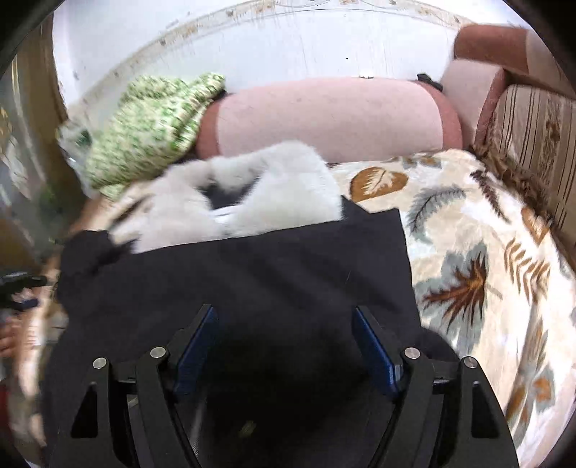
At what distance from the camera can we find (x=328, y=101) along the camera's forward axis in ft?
1.557

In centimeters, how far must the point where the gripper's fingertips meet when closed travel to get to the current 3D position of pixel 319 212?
16.7

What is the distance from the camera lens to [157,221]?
12.14 inches

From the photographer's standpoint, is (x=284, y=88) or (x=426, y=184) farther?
(x=284, y=88)

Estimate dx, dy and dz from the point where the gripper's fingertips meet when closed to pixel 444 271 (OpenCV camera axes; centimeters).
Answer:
(20.7, -0.6, 10.3)

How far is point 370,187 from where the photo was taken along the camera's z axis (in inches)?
15.56

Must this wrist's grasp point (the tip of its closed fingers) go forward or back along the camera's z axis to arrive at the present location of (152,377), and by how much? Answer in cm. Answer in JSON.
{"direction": "back", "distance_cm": 7.2}

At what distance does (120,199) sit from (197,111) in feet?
1.238

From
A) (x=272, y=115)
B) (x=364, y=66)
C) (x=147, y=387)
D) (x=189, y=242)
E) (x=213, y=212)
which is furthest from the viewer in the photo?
(x=364, y=66)

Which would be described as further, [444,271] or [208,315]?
[444,271]

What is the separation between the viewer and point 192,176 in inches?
14.35

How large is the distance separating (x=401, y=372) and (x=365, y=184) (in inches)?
15.81

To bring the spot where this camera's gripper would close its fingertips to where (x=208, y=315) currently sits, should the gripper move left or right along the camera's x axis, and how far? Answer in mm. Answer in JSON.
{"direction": "left", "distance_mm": 40}

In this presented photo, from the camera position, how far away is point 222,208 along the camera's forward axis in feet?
1.152

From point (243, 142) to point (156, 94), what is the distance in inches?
19.78

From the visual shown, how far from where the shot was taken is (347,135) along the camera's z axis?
0.492 m

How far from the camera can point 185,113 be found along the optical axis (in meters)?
0.482

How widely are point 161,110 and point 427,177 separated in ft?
2.248

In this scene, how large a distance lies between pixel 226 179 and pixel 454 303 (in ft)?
1.308

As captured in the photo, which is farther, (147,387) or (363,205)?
(363,205)

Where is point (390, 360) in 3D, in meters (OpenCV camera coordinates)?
(0.041, 0.043, 0.070)

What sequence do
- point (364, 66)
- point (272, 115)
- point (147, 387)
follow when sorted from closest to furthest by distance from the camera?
point (147, 387) → point (272, 115) → point (364, 66)

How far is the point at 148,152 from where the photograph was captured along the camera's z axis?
0.483 m

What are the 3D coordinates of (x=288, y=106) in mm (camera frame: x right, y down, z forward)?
(11, -369, 493)

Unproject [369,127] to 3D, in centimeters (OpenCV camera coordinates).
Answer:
(21.7, -30.7, 47.3)

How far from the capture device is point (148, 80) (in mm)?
575

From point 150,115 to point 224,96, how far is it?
0.896 ft
